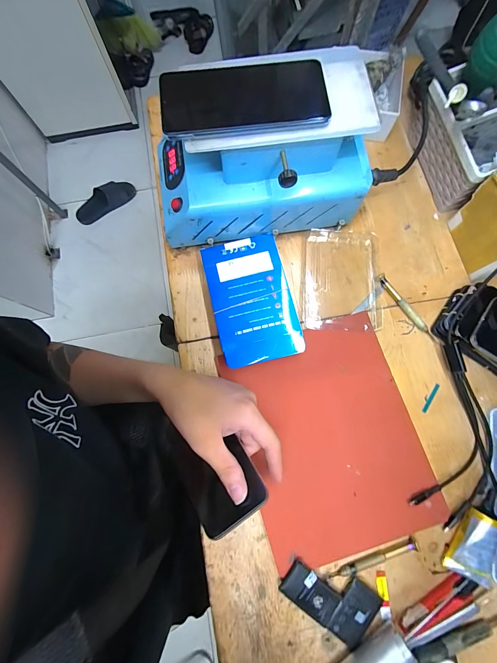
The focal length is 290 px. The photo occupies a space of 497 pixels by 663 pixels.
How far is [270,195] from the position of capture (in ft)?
1.062

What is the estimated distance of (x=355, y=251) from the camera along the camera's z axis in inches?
15.41

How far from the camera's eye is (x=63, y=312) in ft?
3.909

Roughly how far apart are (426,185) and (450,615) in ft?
1.679

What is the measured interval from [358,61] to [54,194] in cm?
151.7

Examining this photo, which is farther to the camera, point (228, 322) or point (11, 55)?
point (11, 55)

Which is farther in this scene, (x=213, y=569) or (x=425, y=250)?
(x=425, y=250)

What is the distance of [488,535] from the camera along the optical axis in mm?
302

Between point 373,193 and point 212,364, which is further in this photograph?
point 373,193

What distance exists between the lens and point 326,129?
0.896 ft

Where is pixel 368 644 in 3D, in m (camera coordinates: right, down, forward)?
(0.123, 0.318, 0.294)

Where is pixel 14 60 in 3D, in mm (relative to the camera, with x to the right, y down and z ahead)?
(-977, -1127, 1204)

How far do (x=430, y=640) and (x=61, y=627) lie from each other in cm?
35.5

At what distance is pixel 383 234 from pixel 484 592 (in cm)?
42.1

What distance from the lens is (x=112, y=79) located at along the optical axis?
137.1cm

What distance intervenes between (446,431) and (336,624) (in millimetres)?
238

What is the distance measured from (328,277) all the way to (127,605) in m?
0.370

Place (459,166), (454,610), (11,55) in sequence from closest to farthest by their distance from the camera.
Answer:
(454,610) < (459,166) < (11,55)

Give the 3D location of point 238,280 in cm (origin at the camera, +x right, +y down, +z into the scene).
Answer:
(-1.3, -6.4, 36.7)

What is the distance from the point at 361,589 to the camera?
308mm

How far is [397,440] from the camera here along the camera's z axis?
13.22 inches

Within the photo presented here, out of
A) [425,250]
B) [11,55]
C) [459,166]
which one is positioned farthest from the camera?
[11,55]

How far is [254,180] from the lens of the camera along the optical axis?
12.62 inches
